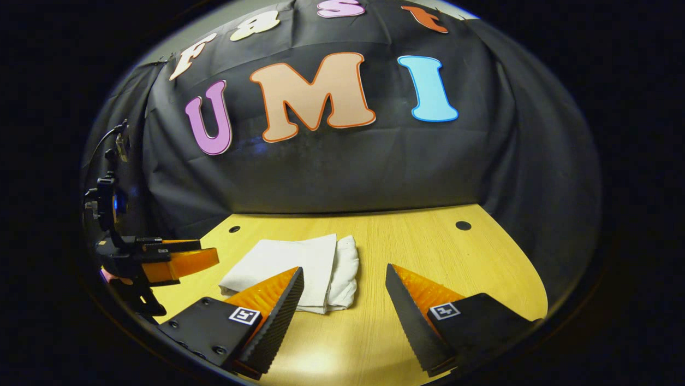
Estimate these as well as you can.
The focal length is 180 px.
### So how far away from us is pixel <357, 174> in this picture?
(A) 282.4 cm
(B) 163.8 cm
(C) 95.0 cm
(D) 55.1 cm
D

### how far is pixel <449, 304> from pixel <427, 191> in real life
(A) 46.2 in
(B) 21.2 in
B

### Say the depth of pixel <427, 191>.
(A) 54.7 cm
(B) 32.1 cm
A

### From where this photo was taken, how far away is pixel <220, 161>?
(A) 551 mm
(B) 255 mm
A

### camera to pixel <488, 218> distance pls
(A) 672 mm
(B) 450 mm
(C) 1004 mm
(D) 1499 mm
B

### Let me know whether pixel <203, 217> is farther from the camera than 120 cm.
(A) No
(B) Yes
A

